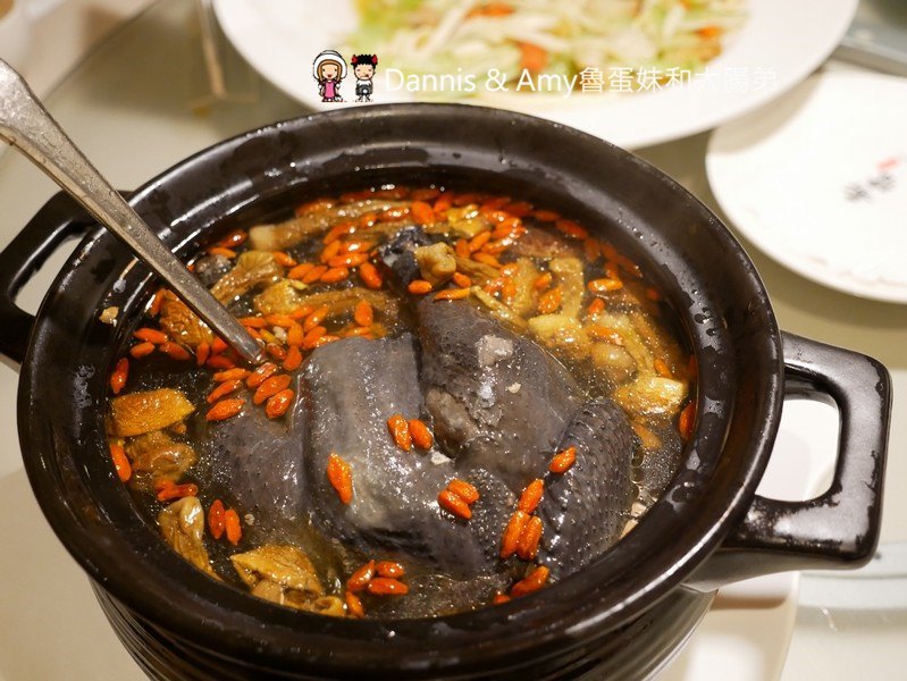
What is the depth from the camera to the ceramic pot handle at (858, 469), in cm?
33.4
